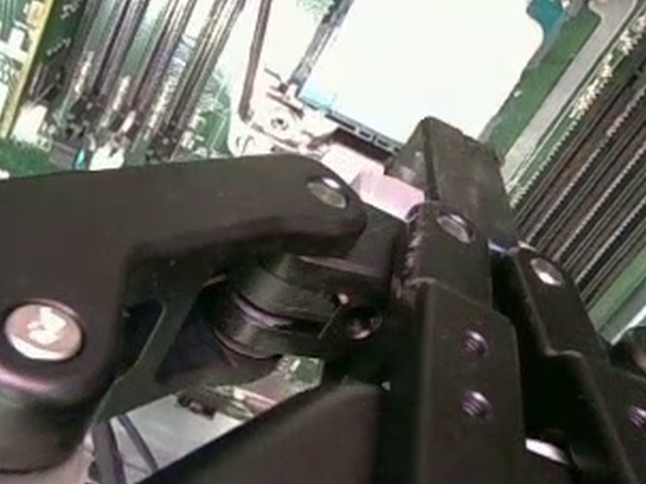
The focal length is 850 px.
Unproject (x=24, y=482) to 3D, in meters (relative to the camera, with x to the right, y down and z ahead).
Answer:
(-0.024, 0.019, 0.070)

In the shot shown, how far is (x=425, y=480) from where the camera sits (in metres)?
0.07

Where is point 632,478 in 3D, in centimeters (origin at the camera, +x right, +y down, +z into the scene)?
(3.1, 2.3, 8.2)

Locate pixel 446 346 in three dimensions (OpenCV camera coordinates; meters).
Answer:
(0.013, 0.011, 0.088)

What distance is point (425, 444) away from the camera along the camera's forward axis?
0.239 feet

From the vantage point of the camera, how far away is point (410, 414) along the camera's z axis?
0.08m

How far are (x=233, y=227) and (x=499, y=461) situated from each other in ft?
0.13

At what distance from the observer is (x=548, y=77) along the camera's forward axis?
20.7 centimetres

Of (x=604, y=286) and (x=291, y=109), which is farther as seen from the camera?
(x=604, y=286)

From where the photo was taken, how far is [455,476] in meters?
0.07

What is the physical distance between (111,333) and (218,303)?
3.5 centimetres

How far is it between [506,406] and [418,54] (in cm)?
13.1

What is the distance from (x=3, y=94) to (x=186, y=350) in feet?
0.48

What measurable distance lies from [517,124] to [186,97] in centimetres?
8.5

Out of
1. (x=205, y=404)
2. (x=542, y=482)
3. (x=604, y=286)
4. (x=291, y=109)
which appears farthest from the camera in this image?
(x=205, y=404)

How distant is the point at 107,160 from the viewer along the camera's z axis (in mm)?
213

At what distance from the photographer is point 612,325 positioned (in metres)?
0.25

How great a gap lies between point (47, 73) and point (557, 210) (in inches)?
5.30

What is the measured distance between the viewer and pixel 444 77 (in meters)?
0.20

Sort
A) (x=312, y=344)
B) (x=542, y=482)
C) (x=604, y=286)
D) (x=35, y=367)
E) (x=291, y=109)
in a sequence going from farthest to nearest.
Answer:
1. (x=604, y=286)
2. (x=291, y=109)
3. (x=312, y=344)
4. (x=542, y=482)
5. (x=35, y=367)

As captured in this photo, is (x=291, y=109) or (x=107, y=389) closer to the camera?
(x=107, y=389)

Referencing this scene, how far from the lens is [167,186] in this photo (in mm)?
97
